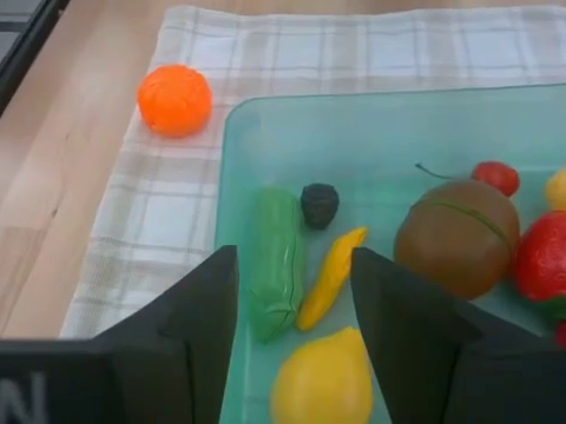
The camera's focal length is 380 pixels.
**Checking: how far is the surface at (324, 121) from my camera right now?**
21.3 centimeters

**Out of the surface at (193, 324) and the surface at (375, 344), which one is the farther away?**
The surface at (375, 344)

**Figure out whether the surface at (438, 250) or the surface at (140, 204) is nearer the camera.**
The surface at (438, 250)

**Which one's nearer, the surface at (374, 276) or the surface at (418, 270)?**
The surface at (374, 276)

**Estimate, in the real 3D scene, the distance from the surface at (418, 270) to the surface at (324, 121).**
9.2 centimeters

